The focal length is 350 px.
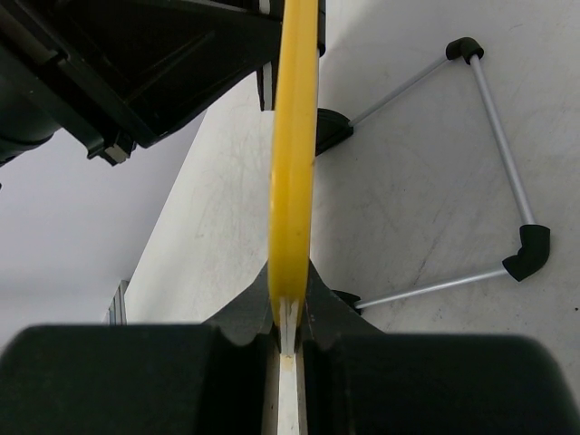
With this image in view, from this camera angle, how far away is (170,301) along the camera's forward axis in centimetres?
50.5

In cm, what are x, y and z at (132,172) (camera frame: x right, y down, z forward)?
(-32.2, -10.1, 71.6)

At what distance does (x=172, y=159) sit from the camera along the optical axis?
2.426 feet

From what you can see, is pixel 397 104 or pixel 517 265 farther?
pixel 397 104

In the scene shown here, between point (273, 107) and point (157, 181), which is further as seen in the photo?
point (157, 181)

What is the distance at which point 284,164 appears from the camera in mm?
64

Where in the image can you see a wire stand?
[527, 249]

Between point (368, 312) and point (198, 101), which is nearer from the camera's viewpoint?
point (198, 101)

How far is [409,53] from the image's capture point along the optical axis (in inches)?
10.41

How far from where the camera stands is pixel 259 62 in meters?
0.17

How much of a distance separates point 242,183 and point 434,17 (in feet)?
0.87

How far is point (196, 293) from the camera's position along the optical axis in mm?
442

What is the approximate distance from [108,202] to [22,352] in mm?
769

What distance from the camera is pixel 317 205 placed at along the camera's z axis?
0.973 ft

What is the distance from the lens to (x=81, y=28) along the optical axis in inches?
5.36

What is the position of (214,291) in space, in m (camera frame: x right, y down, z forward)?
(-0.087, 0.079, 0.403)

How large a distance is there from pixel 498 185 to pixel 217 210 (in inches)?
14.10

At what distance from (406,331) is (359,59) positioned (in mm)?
241
